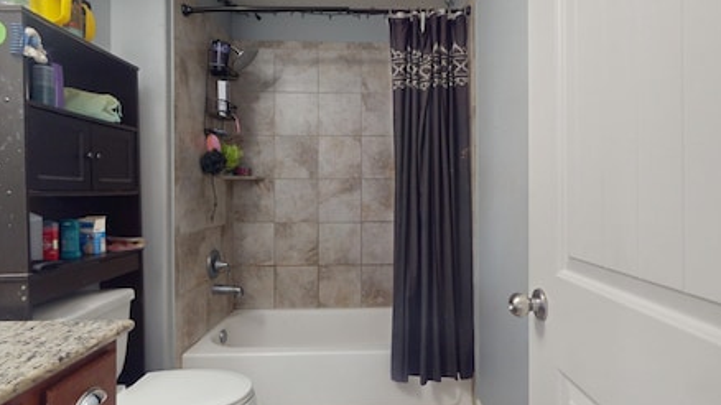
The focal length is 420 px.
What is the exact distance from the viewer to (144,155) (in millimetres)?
1940

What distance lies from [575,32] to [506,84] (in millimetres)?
961

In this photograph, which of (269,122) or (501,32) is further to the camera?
(269,122)

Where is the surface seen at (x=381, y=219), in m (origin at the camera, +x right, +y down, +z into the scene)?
(0.15, 0.11, 2.87)

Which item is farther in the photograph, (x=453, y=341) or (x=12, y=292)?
(x=453, y=341)

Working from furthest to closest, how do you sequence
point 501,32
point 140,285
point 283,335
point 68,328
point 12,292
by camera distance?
point 283,335
point 140,285
point 501,32
point 12,292
point 68,328

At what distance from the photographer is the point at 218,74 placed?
249cm

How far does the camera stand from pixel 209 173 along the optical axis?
2.40 m

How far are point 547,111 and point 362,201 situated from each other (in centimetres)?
214

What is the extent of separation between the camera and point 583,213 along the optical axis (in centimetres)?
65

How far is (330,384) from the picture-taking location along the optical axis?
7.05ft

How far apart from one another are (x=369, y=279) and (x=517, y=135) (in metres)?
1.67

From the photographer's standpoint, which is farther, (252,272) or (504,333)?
(252,272)

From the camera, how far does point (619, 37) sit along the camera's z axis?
546 millimetres

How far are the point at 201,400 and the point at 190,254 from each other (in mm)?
950

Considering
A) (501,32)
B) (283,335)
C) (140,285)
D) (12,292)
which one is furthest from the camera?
(283,335)

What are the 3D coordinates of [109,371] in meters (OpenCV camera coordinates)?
(-0.56, 0.38, 1.01)

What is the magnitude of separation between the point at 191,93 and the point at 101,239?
97 cm

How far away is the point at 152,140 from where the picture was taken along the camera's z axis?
195cm

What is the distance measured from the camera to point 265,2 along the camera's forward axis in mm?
2683

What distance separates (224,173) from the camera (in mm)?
2604

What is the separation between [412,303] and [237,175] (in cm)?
138

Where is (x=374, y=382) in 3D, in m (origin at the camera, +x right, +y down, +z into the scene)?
(0.08, 0.91, 2.15)
